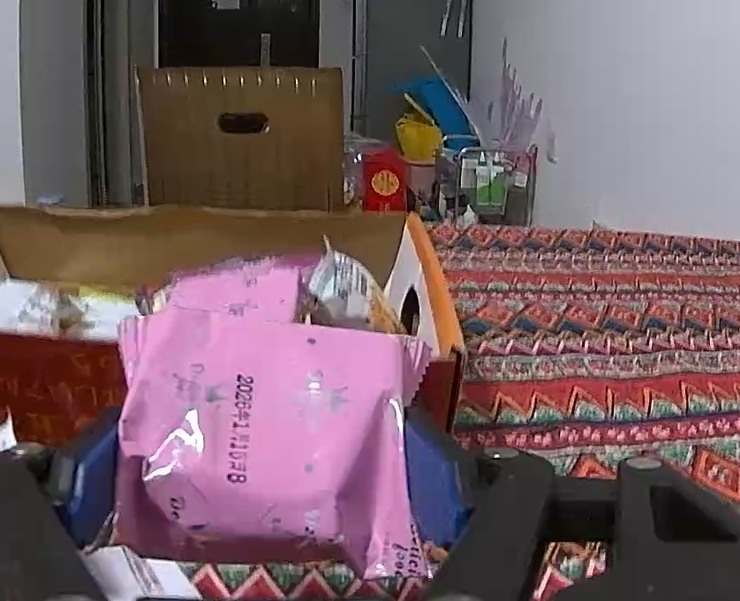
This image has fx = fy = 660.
dist the surface at (124,195) to the surface at (464,265) (millimetres)? -> Estimated: 3878 millimeters.
The surface at (580,294) to the surface at (63,83), how far (millimetres)? -> About 3083 millimeters apart.
For this image, determine the depth of the surface at (124,195). [millimetres] -> That's 4026 millimeters.
The surface at (138,354) and the surface at (318,501): distance (millimetres)? -> Close to 51 millimeters.
Of the surface at (114,177) and the surface at (580,294), which has the smaller depth? -> The nearer one is the surface at (580,294).
